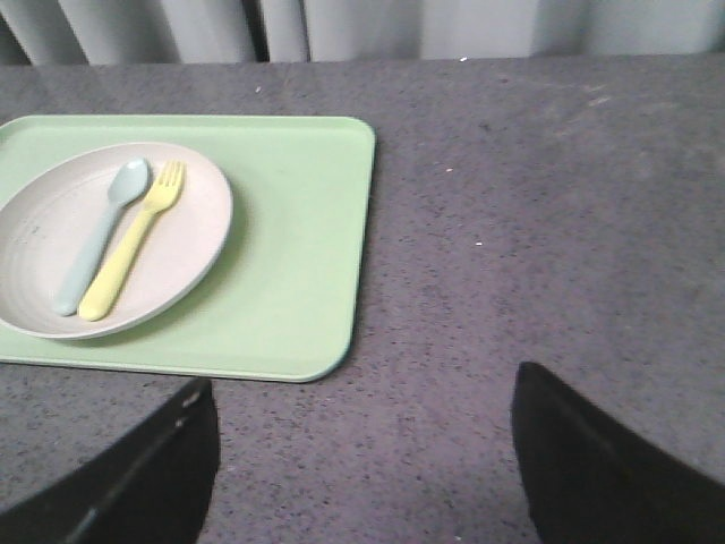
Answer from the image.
[request] If this photo were flipped left-to-right, on which side would the plate at (51, 215) appear, right or left?
[reply] Right.
[request] If the hand sits mid-frame, which side of it, left or right, has less room to spare because of the plate at (51, 215)?
[reply] Left.
